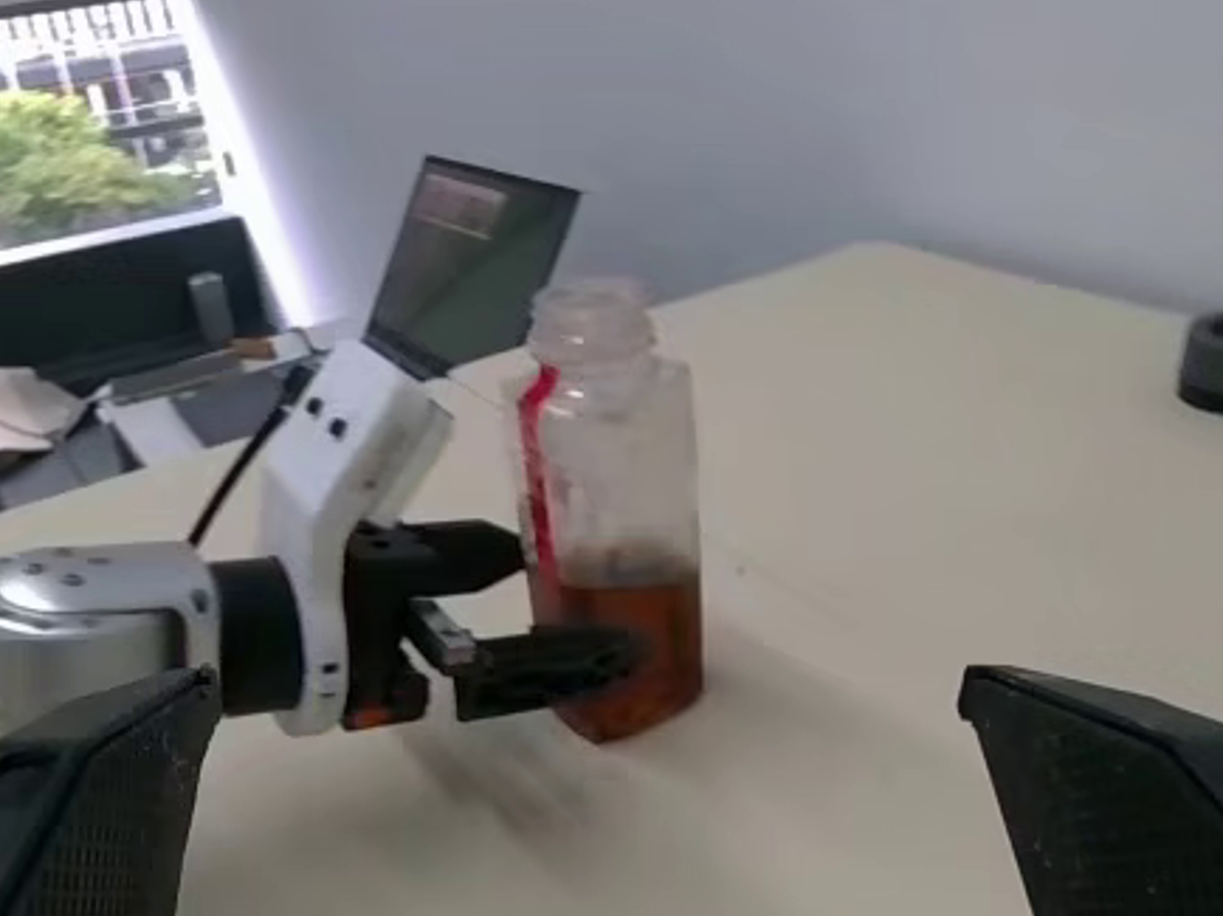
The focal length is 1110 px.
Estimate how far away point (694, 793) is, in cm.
37.3
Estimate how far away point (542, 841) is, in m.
0.364
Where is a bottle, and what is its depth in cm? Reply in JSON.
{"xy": [601, 415], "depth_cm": 33.9}
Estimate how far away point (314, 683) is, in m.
0.341
